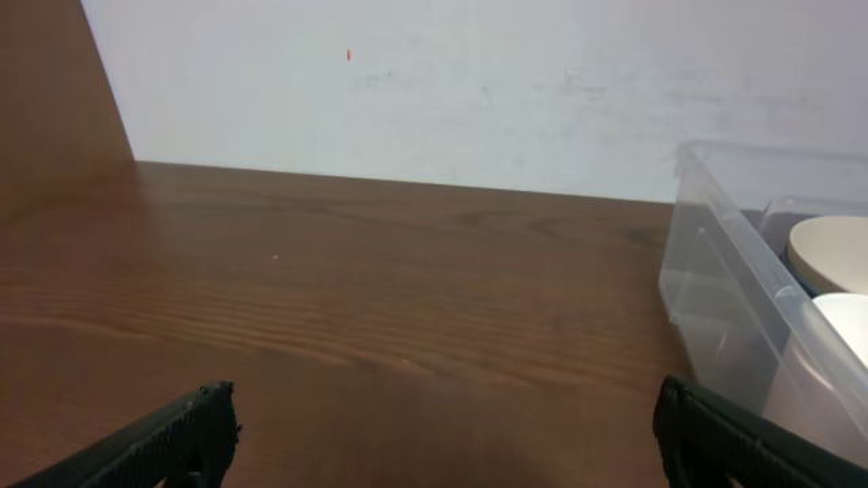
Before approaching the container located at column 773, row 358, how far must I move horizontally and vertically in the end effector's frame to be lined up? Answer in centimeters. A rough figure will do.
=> In the end effector's frame, pointing the fingers straight at the container located at column 773, row 358 calls for a shift of 16 centimeters right and 7 centimeters down.
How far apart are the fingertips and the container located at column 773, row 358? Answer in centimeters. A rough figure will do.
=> The straight-line distance between the gripper tips and the container is 20 centimeters.
